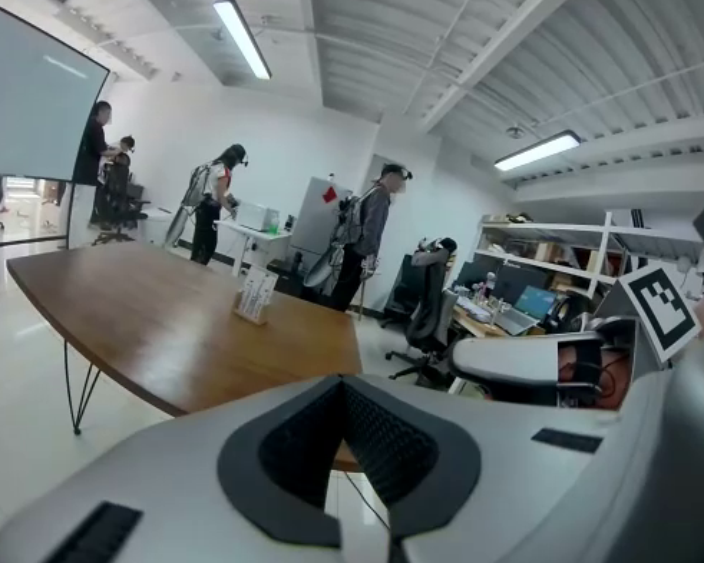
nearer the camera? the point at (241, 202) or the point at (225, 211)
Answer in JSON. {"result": "point at (241, 202)"}
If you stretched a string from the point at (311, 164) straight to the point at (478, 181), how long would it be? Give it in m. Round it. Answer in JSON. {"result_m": 2.6}
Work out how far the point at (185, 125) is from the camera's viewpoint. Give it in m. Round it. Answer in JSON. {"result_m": 2.4}
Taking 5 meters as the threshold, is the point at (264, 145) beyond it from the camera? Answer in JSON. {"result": false}
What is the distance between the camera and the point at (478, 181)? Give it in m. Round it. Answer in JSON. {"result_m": 3.0}
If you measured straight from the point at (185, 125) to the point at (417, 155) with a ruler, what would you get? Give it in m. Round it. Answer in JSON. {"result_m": 3.7}
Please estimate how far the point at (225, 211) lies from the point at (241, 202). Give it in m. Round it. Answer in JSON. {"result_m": 1.2}
